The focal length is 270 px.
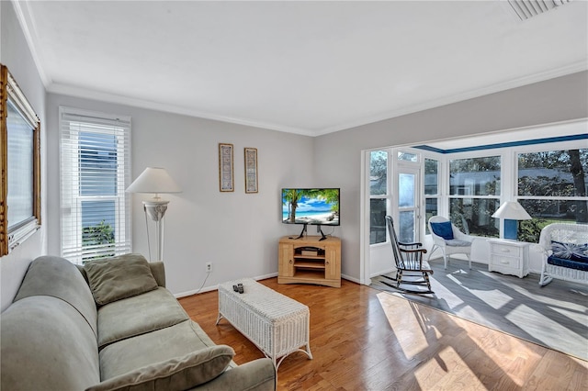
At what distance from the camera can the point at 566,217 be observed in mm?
4414

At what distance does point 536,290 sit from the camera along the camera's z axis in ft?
12.4

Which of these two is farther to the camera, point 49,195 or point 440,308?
point 440,308

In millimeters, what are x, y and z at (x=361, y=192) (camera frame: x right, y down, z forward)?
(995, -47, 4051)

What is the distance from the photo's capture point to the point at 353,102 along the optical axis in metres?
3.23

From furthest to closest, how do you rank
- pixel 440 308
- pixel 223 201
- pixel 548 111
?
pixel 223 201
pixel 440 308
pixel 548 111

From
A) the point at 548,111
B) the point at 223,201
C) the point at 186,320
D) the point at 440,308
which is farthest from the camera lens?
the point at 223,201

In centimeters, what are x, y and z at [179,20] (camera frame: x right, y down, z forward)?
(-71, -108, 170)

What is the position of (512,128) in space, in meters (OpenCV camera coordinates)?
(2.06, -0.63, 2.59)

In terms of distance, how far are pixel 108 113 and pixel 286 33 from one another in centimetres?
230

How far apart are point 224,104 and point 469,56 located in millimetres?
2474

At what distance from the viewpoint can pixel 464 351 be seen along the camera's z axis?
2340 millimetres

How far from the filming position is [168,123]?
133 inches

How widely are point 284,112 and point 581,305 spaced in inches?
170

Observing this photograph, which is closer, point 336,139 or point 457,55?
point 457,55

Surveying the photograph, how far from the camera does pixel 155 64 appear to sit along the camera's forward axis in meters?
2.28

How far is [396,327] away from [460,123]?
224 centimetres

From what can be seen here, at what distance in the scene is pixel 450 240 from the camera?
16.7ft

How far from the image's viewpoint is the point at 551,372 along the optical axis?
2.08 meters

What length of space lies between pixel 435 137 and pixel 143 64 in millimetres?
3019

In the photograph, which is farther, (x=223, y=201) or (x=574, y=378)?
(x=223, y=201)

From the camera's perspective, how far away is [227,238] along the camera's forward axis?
3.87 m

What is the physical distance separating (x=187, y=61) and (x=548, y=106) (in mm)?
3082
